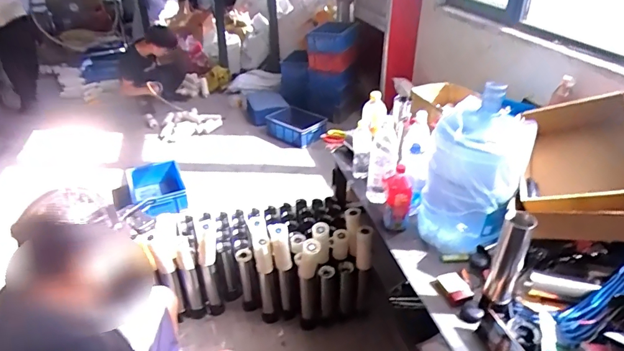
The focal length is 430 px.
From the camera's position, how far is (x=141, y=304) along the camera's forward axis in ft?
4.34

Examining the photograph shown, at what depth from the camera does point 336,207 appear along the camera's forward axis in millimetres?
2067

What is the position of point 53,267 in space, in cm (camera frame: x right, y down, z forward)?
(-64.0, 22.7, 105.9)

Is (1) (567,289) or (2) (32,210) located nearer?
(2) (32,210)

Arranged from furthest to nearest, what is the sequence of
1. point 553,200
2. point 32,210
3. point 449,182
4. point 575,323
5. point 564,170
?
point 564,170
point 449,182
point 553,200
point 575,323
point 32,210

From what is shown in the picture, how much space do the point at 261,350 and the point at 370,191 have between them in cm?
78.7

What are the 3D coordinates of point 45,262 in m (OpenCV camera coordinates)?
(-0.658, 0.215, 1.052)

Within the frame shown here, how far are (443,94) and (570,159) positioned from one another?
2.909 ft

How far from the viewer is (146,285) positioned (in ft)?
4.64

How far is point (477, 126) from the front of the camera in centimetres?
126.7

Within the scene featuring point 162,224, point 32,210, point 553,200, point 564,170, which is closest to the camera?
point 32,210

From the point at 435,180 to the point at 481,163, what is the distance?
176 millimetres

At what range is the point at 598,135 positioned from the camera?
4.336 ft

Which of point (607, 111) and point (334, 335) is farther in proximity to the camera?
point (334, 335)

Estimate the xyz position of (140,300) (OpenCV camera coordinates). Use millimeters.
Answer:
(-533, 388, 1325)

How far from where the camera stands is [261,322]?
1.83 m

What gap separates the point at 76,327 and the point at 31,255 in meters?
0.25

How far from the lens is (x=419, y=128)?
1.45m

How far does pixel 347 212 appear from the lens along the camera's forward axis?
5.518ft

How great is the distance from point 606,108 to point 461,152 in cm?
50.0

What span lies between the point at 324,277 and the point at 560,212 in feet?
2.96

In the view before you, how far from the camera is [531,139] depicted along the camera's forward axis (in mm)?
1199

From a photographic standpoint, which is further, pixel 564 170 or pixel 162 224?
pixel 162 224
